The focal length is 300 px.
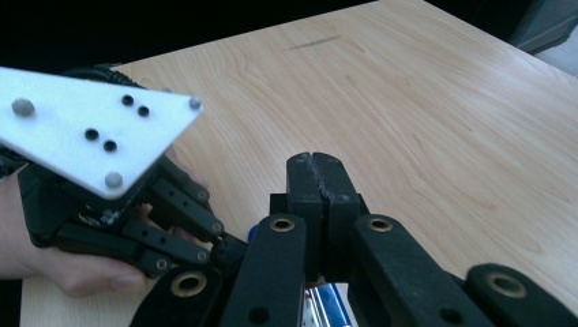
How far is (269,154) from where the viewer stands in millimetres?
287

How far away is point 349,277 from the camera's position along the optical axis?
0.078 metres

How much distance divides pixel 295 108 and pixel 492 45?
0.309m

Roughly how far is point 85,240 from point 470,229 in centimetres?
25.9

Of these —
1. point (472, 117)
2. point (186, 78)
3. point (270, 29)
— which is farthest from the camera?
point (270, 29)

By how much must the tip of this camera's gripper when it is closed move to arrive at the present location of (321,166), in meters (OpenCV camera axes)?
(0.001, -0.005, -0.019)

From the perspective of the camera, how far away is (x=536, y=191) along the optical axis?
0.842 feet

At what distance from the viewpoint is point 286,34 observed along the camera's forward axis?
435mm

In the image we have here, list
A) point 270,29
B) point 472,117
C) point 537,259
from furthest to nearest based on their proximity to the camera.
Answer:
point 270,29 > point 472,117 > point 537,259

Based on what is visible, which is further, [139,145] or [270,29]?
[270,29]

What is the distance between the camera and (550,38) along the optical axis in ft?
4.856

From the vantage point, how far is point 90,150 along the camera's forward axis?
0.107 m

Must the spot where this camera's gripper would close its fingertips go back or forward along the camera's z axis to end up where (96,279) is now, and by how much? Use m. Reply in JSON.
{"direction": "forward", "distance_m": 0.034}

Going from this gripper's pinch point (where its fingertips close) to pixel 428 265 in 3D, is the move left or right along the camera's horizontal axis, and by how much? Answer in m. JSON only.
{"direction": "right", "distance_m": 0.019}

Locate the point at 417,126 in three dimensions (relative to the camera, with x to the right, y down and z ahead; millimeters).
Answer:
(135, -39, 309)

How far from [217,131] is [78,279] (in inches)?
7.42

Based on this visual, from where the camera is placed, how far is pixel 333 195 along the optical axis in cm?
7.8

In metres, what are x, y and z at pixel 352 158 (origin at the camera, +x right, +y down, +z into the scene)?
(0.061, -0.004, 0.282)

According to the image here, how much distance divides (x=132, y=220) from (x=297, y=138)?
0.591 feet

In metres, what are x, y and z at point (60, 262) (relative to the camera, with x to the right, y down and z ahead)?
(-0.113, 0.049, 0.146)

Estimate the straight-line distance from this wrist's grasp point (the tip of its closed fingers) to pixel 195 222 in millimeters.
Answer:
94

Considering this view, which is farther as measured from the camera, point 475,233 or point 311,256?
point 475,233

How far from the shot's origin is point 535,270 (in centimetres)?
21.3

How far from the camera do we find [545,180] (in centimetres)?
26.4

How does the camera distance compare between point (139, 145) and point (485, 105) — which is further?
point (485, 105)

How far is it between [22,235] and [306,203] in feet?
0.535

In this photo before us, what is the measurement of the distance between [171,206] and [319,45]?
0.327 m
